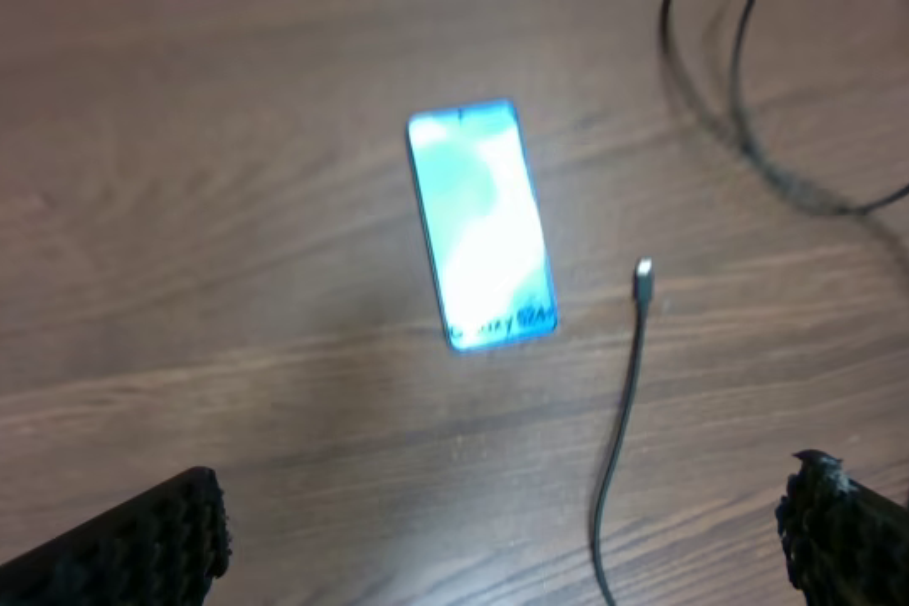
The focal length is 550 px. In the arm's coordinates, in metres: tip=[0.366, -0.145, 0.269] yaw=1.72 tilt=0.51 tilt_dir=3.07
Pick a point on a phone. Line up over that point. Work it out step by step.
Phone: at (465, 143)
Going straight down, the gripper lands at: (436, 369)
Offset right in the image ≈ 0.018 m
Offset up in the image ≈ 0.151 m
Image right, in the arm's axes = (cos(yaw), sin(yaw)) = (cos(1.72), sin(1.72)) = (-0.149, 0.989)
Image up, in the arm's axes = (-sin(yaw), cos(yaw)) = (-0.989, -0.149)
Move = offset right × image right + offset up × image up = 0.018 × (-0.149, 0.989) + 0.151 × (-0.989, -0.149) = (-0.152, -0.005) m
Goal = tip + move = (0.366, -0.145) + (-0.152, -0.005) = (0.214, -0.150) m
Length of the move = √((-0.152)² + (-0.005)²) = 0.152 m
Lined up to begin with (within 0.02 m)? 0.152 ≥ 0.02, so no
